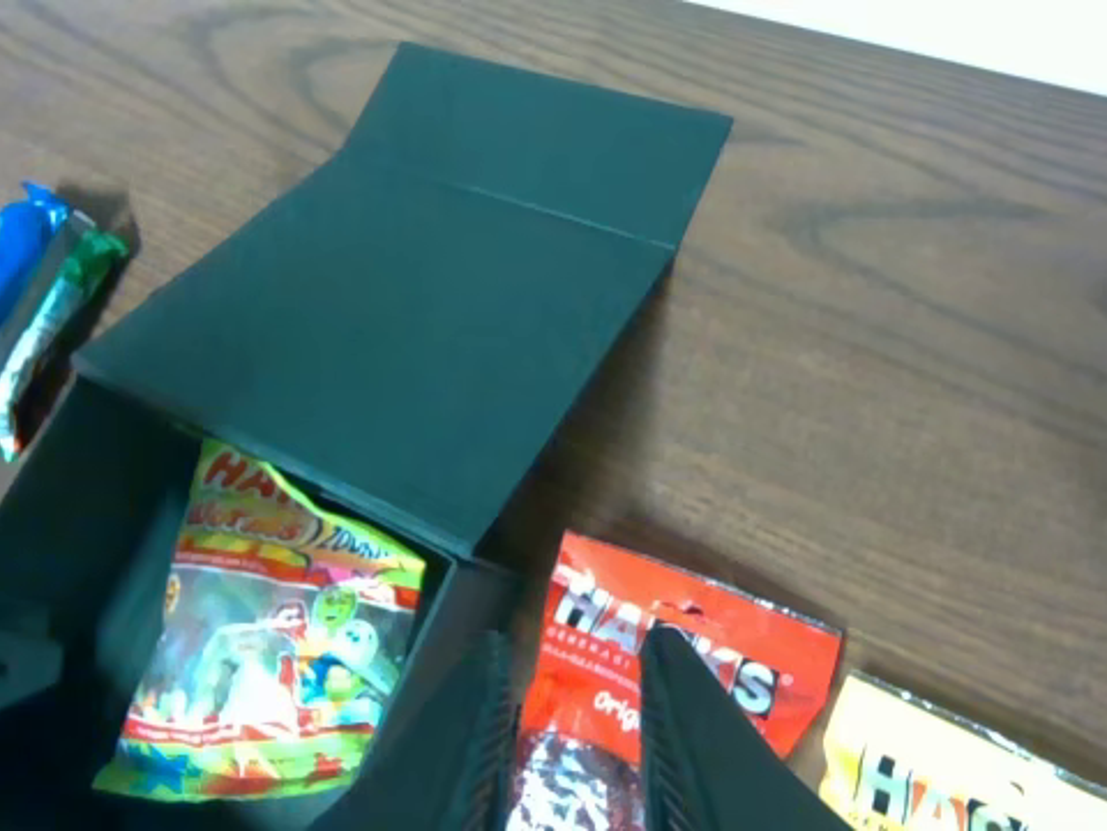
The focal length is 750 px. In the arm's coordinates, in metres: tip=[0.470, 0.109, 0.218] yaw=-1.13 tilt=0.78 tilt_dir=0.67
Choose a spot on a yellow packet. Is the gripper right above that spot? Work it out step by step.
Yellow packet: at (928, 772)
Where the gripper would land: (686, 671)
Error right in the image ≈ 0.084 m
Error up in the image ≈ -0.034 m
Image right, in the arm's axes = (cos(yaw), sin(yaw)) = (cos(-1.13), sin(-1.13)) = (0.427, -0.904)
Image up, in the arm's axes = (-sin(yaw), cos(yaw)) = (0.904, 0.427)
Move = error right × image right + error up × image up = 0.084 × (0.427, -0.904) + (-0.034) × (0.904, 0.427) = (0.005, -0.090) m
New position = tip + move = (0.470, 0.109) + (0.005, -0.090) = (0.475, 0.019) m
Distance to move = √(0.005² + (-0.090)²) = 0.090 m
Lined up (within 0.02 m)? 0.090 ≥ 0.02, so no
